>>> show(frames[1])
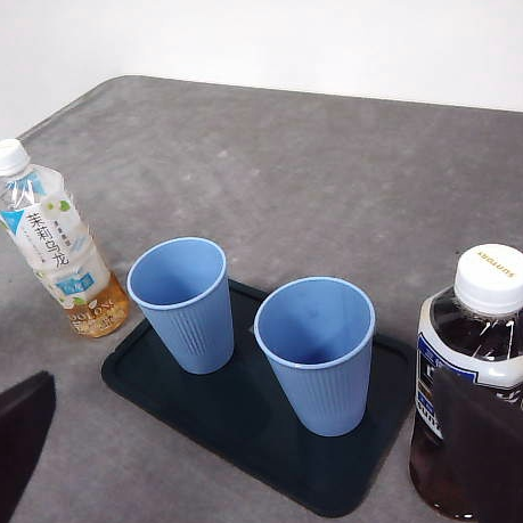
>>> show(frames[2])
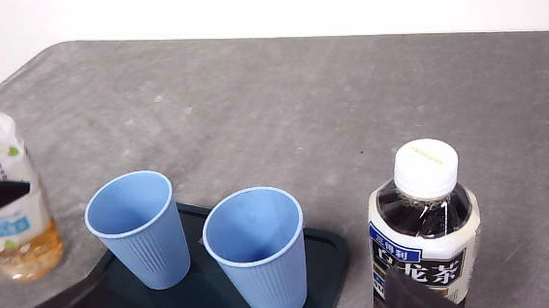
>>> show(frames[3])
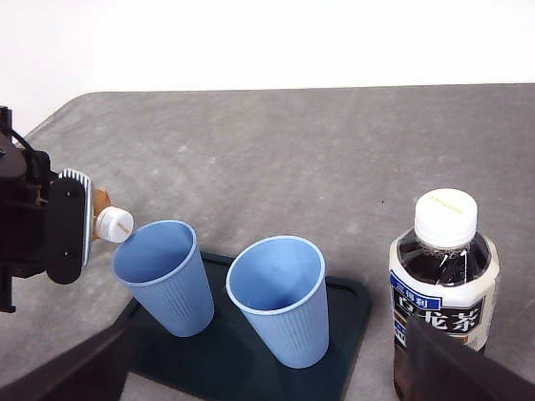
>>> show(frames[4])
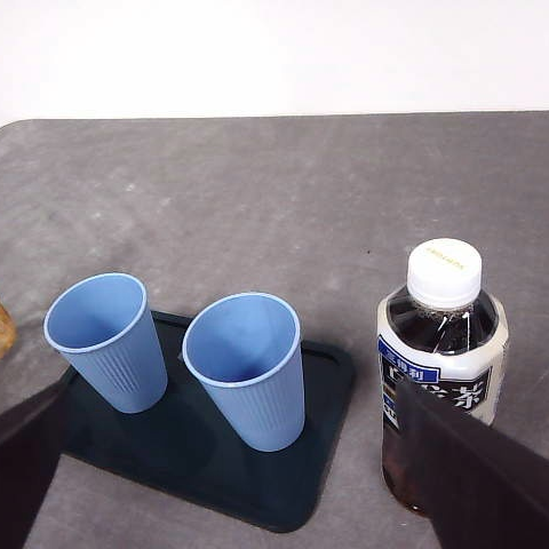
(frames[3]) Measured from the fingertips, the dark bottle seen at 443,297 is 15cm away.
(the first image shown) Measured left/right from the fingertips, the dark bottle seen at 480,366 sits 11cm to the right.
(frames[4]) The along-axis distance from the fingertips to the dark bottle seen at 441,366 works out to 10cm.
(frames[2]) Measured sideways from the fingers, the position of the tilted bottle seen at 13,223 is 23cm to the left.
